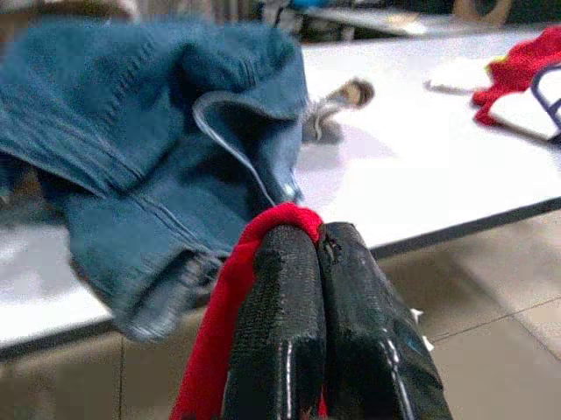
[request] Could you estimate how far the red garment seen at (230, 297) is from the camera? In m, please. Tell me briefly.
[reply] Depth: 0.092 m.
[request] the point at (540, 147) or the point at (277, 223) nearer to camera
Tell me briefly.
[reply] The point at (277, 223) sits closer.
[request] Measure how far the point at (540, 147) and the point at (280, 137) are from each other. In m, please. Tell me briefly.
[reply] About 0.294 m, straight-line.
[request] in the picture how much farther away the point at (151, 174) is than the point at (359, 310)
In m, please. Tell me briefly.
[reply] by 0.214 m
